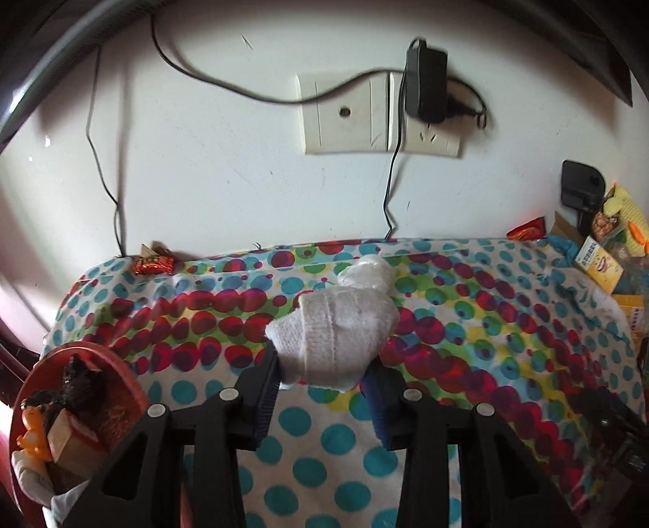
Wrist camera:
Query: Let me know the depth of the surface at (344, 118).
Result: Estimated at 201 millimetres.
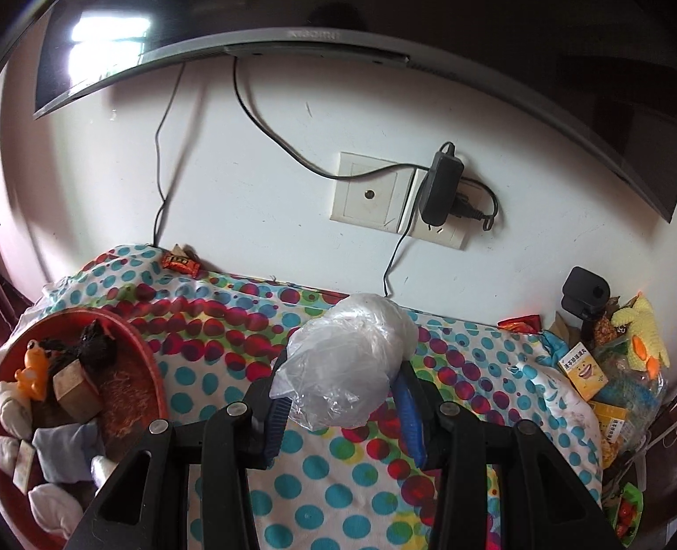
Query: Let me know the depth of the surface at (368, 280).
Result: Estimated at 384 millimetres.
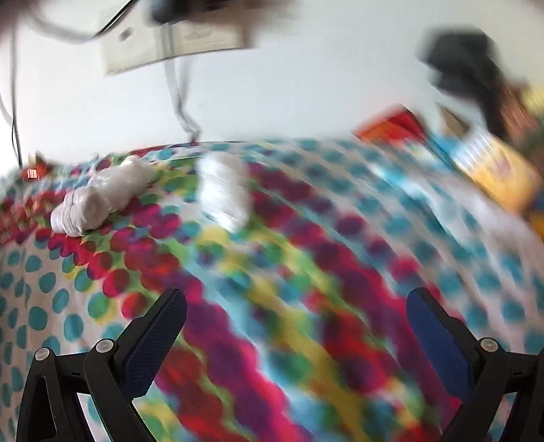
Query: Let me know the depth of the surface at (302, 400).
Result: Estimated at 119 millimetres.
